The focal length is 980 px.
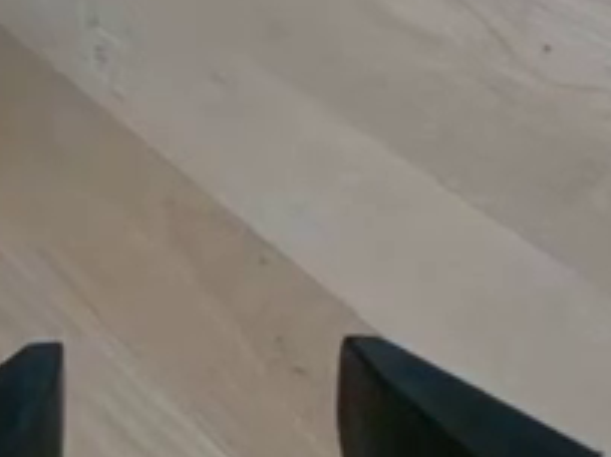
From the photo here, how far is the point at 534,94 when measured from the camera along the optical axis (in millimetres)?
297

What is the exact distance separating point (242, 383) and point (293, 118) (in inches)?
3.66

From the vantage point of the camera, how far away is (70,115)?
0.294 metres

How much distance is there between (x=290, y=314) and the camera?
243mm

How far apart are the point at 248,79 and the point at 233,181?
0.146 feet

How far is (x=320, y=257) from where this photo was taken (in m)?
0.255

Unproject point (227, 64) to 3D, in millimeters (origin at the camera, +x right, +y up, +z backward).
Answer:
(-26, 52, -310)

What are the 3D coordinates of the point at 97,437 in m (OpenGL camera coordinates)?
(-0.047, -0.048, -0.218)

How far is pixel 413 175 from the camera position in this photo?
27.5 cm

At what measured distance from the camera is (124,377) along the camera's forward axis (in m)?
0.229

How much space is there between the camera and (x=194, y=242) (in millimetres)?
259

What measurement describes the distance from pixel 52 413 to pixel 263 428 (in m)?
0.137

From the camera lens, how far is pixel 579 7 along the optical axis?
0.325m

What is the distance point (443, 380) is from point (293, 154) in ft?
0.616

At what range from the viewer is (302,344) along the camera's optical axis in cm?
23.6

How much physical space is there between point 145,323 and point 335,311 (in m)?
0.046

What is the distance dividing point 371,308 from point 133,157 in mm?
84

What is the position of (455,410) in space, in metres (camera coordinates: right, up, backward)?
(0.012, -0.016, -0.089)
